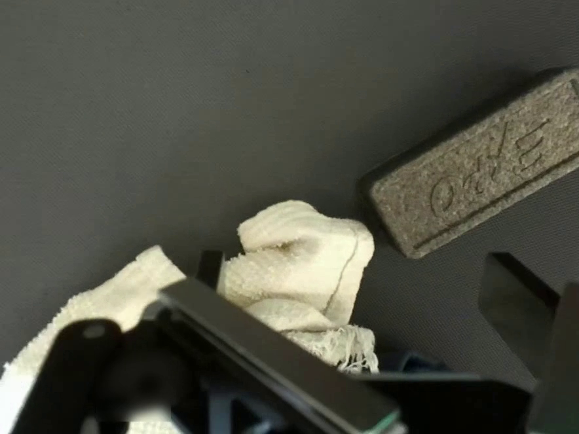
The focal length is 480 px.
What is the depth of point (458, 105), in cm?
26.7
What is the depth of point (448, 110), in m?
0.267
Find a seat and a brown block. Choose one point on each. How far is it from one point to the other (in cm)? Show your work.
Seat: at (105, 120), depth: about 25.1 cm
Brown block: at (488, 165), depth: about 25.6 cm
Gap in the image plane: about 20.4 cm
Depth gap = 25.6 - 25.1 = 0.5 cm
Distance = sqrt(gap in the image plane^2 + depth gap^2) = sqrt(20.4^2 + 0.5^2) = 20.4 cm
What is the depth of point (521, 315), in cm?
13.9
